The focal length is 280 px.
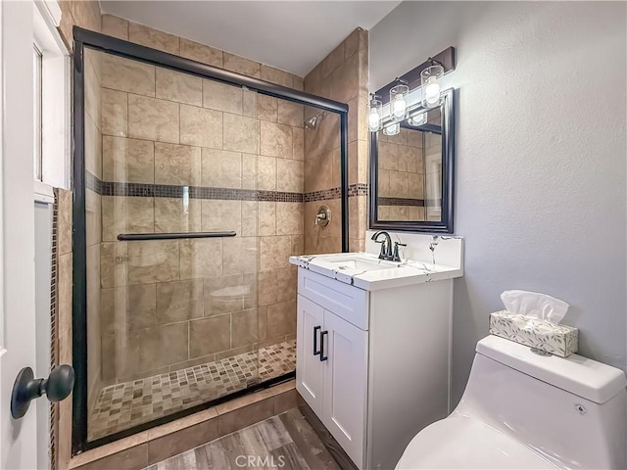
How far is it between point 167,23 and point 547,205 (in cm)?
234

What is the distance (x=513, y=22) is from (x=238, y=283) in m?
2.09

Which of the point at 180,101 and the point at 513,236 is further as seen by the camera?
the point at 180,101

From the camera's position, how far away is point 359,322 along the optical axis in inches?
43.6

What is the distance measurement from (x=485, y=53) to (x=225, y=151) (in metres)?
1.65

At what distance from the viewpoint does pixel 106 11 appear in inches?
67.0

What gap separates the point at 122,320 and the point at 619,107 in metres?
2.54

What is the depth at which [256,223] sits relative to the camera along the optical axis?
2207 mm

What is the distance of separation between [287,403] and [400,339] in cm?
93

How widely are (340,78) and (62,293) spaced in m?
2.03

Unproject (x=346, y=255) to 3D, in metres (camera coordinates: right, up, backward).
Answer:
(0.21, -0.13, -1.78)

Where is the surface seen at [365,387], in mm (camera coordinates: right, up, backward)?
(205, -595, -1089)

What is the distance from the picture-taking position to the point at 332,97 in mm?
2098

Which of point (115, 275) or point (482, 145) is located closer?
point (482, 145)

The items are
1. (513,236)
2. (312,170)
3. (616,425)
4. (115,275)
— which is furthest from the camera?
(312,170)

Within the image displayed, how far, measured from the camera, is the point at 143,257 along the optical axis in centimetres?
186

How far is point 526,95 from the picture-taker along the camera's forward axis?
1090mm

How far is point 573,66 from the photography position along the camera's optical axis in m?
0.97

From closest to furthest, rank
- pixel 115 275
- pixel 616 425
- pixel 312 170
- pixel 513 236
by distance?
1. pixel 616 425
2. pixel 513 236
3. pixel 115 275
4. pixel 312 170

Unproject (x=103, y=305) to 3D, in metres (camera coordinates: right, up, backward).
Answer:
(-1.23, -0.42, -1.63)

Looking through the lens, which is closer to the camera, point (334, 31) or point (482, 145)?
point (482, 145)

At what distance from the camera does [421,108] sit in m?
1.49

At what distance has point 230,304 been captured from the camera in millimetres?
2119
